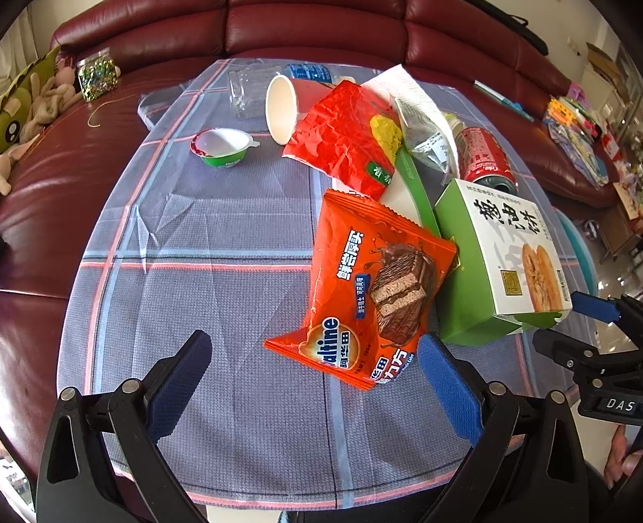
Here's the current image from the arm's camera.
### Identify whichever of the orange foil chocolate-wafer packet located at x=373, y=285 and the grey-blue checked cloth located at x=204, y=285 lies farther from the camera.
grey-blue checked cloth

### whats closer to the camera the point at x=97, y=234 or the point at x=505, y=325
point at x=505, y=325

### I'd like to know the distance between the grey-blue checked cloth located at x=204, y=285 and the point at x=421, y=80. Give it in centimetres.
97.0

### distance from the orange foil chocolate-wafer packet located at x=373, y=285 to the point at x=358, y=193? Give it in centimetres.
6.8

